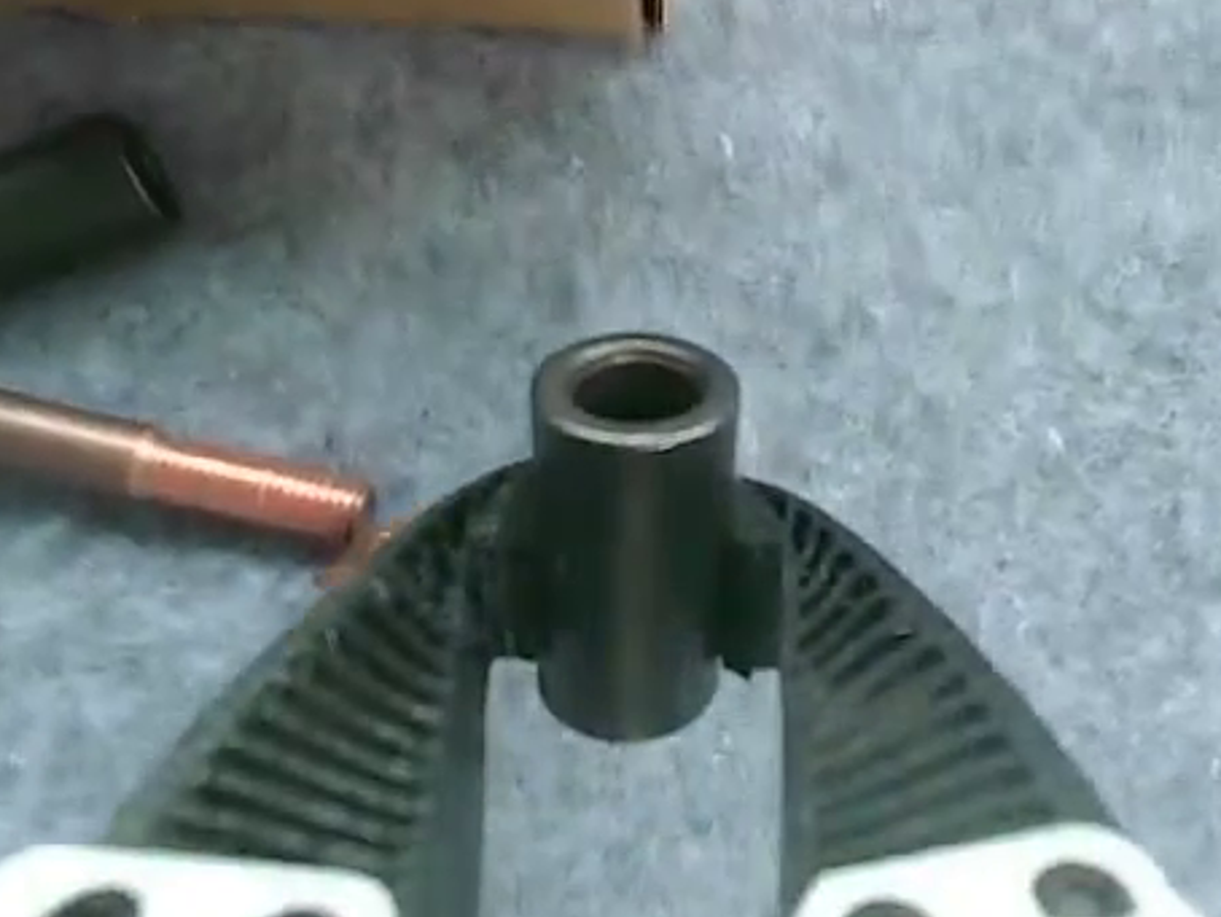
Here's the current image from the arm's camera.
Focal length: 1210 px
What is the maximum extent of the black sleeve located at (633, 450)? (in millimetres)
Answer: It measures roughly 38 mm.
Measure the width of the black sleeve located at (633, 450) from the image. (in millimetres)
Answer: Roughly 20 mm.
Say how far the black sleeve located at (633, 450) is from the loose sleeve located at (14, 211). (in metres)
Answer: About 0.111 m.
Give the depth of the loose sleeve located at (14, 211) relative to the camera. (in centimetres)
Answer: It's roughly 16.3 cm from the lens.
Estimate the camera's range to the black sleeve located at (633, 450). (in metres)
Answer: Its depth is about 0.101 m.
